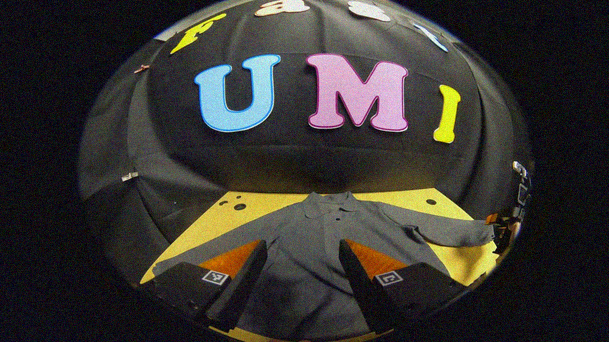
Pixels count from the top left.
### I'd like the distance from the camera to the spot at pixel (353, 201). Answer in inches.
22.7 inches.

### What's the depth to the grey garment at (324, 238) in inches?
16.1 inches.

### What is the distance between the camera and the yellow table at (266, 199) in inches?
25.3 inches.

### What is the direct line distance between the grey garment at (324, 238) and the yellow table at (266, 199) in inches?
13.2 inches.

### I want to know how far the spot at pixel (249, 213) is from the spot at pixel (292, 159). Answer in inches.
11.4 inches.

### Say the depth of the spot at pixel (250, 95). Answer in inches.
16.6 inches.

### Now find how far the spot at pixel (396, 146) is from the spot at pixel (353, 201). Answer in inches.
11.7 inches.

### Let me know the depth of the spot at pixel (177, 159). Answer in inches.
21.9 inches.

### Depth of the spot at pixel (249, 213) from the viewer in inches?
21.1 inches.

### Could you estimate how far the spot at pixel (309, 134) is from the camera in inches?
19.4 inches.

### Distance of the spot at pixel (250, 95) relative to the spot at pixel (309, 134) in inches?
10.1 inches.

